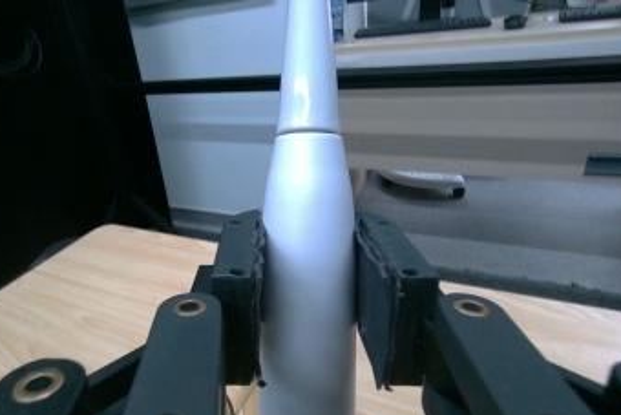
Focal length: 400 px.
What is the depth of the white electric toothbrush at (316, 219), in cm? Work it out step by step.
Actual size ≈ 2.3 cm
Endpoints: (263, 218), (352, 220)
Size in pixels = √((352 − 263)² + (220 − 218)²) = 89 px
Distance = focal length × actual size ÷ size in pixels = 400 × 2.3 ÷ 89 = 10.3 cm
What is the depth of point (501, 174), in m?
1.202
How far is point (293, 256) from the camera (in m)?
0.094
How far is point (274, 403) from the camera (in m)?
0.096
